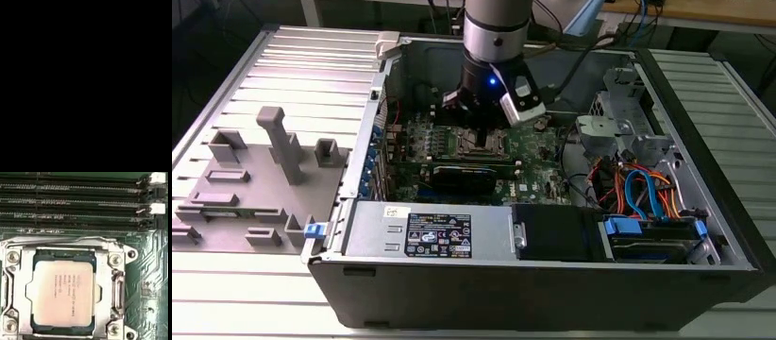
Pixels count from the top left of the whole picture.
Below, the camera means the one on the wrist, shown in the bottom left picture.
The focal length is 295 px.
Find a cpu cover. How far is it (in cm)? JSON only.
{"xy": [15, 292], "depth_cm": 19.7}
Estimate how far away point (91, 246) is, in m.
0.202
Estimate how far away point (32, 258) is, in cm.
19.7
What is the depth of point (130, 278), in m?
0.204
